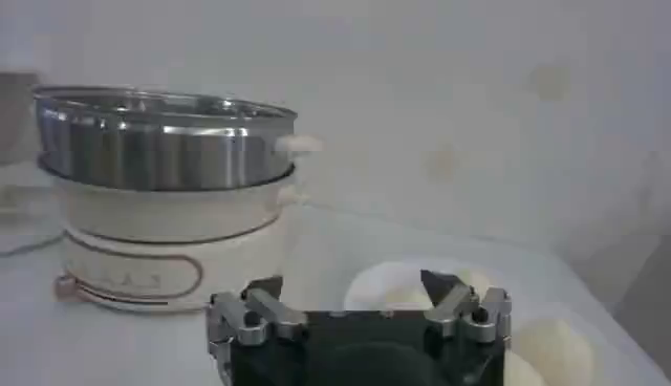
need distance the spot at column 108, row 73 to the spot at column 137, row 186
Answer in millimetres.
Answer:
644
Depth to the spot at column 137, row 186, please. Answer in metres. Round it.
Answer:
0.33
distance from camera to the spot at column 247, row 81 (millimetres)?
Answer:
733
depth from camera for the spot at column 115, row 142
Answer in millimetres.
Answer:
320
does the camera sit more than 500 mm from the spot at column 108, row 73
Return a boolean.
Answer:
true
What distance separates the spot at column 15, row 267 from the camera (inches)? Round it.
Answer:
18
